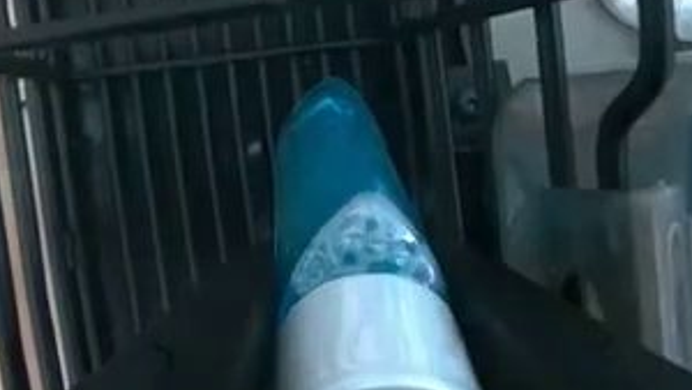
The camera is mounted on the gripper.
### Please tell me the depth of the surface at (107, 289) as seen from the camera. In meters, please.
roughly 0.165 m

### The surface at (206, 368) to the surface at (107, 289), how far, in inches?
roughly 4.2 in

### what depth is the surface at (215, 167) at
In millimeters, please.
roughly 170 mm

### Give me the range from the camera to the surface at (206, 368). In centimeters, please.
roughly 6.8 cm

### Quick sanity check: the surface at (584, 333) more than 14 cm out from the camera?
no

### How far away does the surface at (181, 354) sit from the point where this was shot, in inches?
roughly 2.8 in

